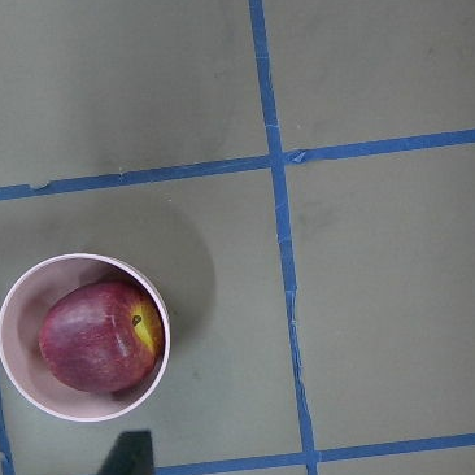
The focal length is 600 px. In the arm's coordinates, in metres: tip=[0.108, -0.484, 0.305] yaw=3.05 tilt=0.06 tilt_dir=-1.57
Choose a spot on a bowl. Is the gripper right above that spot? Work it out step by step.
Bowl: pixel (49, 280)
Where the gripper would land: (309, 281)
Offset right in the picture: about -0.192 m
Offset up in the picture: about 0.009 m
Picture right, in the arm's axes = (cos(yaw), sin(yaw)) = (cos(3.05), sin(3.05)) = (-0.996, 0.091)
Picture up, in the arm's axes = (-sin(yaw), cos(yaw)) = (-0.091, -0.996)
Move = offset right * picture right + offset up * picture up = -0.192 * (-0.996, 0.091) + 0.009 * (-0.091, -0.996) = (0.190, -0.026) m
Target = tip + move = (0.108, -0.484) + (0.190, -0.026) = (0.298, -0.510) m
Distance to move = sqrt(0.190^2 + (-0.026)^2) = 0.192 m
Lined up (within 0.02 m)? 0.192 >= 0.02, so no
